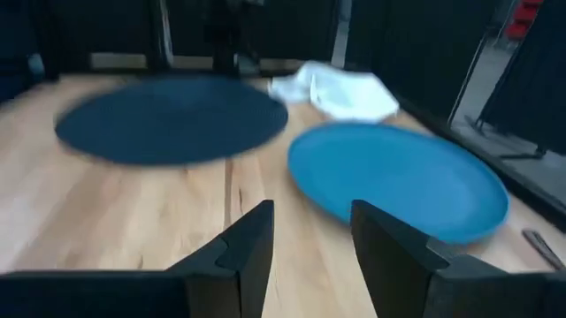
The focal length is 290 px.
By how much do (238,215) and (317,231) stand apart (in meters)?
0.082

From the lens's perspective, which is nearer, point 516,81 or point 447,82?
point 447,82

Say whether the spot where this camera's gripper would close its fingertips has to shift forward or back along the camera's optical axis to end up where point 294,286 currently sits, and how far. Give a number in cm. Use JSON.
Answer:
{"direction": "forward", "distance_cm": 12.3}

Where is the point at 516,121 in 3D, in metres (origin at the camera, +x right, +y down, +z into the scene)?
(2.039, -0.345, 2.499)

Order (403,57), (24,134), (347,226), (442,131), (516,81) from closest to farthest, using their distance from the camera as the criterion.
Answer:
(347,226) → (24,134) → (442,131) → (403,57) → (516,81)

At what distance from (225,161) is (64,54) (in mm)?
543

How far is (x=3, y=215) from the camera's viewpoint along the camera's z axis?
0.905 feet

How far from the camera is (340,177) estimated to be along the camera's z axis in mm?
365

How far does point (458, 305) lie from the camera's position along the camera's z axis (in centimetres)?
5.0

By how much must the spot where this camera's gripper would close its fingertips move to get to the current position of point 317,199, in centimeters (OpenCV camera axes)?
(2.5, 2.4, 20.8)

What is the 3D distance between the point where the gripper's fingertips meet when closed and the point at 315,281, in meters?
0.153

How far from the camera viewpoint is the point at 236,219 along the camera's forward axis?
0.962 ft

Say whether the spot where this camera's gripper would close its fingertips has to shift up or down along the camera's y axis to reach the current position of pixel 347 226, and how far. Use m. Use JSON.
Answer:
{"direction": "down", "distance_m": 0.050}

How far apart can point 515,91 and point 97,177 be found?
123.13 inches

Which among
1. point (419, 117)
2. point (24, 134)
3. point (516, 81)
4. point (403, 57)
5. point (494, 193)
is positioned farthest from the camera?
point (516, 81)

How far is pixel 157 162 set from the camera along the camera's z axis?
0.368 meters

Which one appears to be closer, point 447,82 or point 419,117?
point 419,117

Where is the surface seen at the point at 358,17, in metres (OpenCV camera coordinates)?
(0.401, -0.780, 1.549)

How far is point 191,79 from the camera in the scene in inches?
26.39

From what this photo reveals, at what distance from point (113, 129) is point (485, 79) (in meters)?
4.573

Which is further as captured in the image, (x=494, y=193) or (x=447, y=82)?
(x=447, y=82)

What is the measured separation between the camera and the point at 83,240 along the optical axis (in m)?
0.257

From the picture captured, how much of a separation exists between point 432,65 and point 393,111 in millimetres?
1427

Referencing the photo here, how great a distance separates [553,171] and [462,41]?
1.270 metres

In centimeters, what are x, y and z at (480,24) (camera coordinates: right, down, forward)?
(110.9, -77.2, 160.4)

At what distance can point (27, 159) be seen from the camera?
35.8cm

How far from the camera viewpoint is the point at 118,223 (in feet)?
0.908
